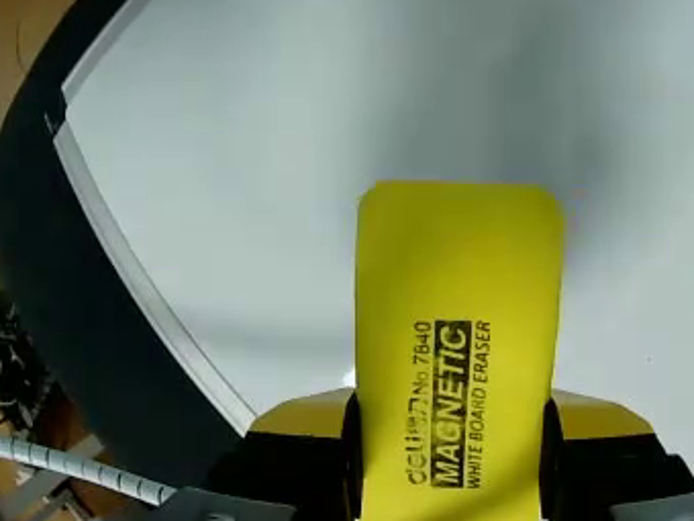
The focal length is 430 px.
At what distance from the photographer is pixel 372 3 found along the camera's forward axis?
6.20 inches

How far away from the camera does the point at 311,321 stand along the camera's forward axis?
0.18m

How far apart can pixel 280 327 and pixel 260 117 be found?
0.09 meters

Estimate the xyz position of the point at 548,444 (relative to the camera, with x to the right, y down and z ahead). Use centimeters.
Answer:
(4.3, 4.3, 8.4)

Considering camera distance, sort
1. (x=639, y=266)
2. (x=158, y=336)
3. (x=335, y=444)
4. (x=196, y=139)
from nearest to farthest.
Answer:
(x=335, y=444) → (x=639, y=266) → (x=196, y=139) → (x=158, y=336)

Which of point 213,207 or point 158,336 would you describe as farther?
point 158,336

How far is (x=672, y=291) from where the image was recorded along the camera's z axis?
14.6 centimetres

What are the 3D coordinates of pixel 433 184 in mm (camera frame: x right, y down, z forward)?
(18, -16, 88)

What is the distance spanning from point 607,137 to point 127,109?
0.750ft

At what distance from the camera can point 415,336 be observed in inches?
3.57

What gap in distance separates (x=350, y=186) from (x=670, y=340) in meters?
0.16

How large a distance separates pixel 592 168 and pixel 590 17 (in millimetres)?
66

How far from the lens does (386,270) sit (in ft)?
0.30

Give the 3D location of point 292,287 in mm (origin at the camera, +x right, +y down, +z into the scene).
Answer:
(-24, 12, 185)

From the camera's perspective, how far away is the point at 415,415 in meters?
0.09

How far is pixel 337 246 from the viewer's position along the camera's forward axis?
177 millimetres

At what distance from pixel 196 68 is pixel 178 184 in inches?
2.15

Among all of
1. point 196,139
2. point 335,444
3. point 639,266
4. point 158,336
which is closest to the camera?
point 335,444

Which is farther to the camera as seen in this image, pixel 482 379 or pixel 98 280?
pixel 98 280

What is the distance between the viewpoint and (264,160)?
17.9cm

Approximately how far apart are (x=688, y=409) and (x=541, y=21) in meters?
0.20

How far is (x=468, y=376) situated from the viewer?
8.8 centimetres

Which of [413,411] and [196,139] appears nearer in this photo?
[413,411]
